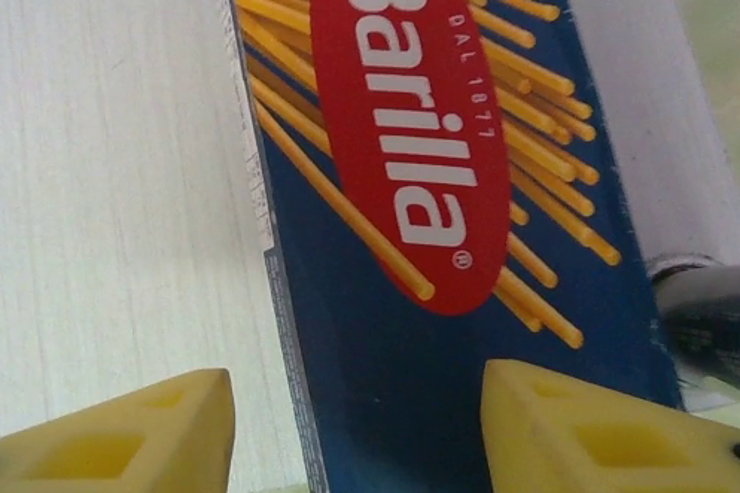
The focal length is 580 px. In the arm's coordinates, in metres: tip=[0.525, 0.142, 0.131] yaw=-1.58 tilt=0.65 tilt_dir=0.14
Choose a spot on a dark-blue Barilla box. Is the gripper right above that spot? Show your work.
Dark-blue Barilla box: pixel (432, 149)
Going straight down, the gripper lands at: (362, 384)
Offset right in the picture ≈ 0.015 m
Offset up in the picture ≈ 0.041 m
Picture right, in the arm's axes = (cos(yaw), sin(yaw)) = (cos(-1.58), sin(-1.58)) = (-0.009, -1.000)
Picture up, in the arm's axes = (-sin(yaw), cos(yaw)) = (1.000, -0.009)
Move = offset right × picture right + offset up × picture up = 0.015 × (-0.009, -1.000) + 0.041 × (1.000, -0.009) = (0.041, -0.015) m
Goal = tip + move = (0.525, 0.142) + (0.041, -0.015) = (0.566, 0.127) m
Distance to move = √(0.041² + (-0.015)²) = 0.044 m
Lined up (within 0.02 m)? 0.044 ≥ 0.02, so no
